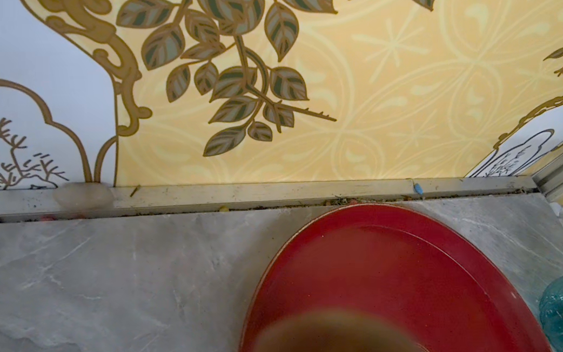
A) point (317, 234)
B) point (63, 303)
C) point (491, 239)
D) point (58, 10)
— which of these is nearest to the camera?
point (58, 10)

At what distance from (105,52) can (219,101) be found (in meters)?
0.08

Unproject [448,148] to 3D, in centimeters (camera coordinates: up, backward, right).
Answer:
(3.0, -41.4, 19.9)

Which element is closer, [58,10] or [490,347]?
[58,10]

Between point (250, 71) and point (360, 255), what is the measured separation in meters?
0.19

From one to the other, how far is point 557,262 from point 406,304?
254 millimetres

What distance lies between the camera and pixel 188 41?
0.23 meters

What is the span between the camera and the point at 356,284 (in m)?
0.32

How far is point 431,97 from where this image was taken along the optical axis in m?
0.33

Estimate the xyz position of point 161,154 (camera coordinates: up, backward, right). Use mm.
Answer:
(16, -308, -96)

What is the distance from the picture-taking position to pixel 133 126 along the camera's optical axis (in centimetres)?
27.8

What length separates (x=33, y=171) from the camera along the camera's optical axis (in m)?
0.29

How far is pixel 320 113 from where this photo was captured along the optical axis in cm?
31.5

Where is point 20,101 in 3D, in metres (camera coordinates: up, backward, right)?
(0.042, -0.242, -0.160)

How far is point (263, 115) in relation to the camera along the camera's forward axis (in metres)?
0.30

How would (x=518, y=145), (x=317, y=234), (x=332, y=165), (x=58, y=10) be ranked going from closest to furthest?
1. (x=58, y=10)
2. (x=317, y=234)
3. (x=332, y=165)
4. (x=518, y=145)

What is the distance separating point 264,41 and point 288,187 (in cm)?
16.2

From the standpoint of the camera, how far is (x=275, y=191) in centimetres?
36.8

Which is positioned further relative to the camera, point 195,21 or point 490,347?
point 490,347

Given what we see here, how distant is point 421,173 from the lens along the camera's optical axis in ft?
1.48

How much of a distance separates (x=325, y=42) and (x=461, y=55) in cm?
12.9

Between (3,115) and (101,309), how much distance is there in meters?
0.13

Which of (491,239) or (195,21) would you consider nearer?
(195,21)
